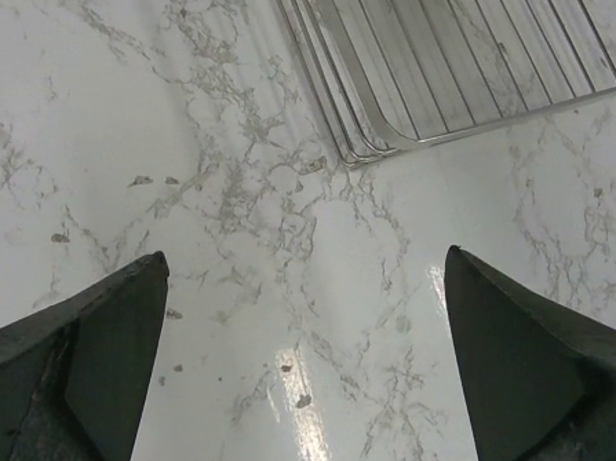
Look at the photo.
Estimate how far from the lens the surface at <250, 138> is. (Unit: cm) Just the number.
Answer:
39.6
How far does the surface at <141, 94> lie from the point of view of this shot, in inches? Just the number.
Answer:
14.8
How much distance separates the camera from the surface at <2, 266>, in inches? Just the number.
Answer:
12.8
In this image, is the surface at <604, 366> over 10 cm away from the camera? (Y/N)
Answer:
N.
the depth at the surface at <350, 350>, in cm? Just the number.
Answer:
38.6
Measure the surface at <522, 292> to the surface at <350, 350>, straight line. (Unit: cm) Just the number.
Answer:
28.2
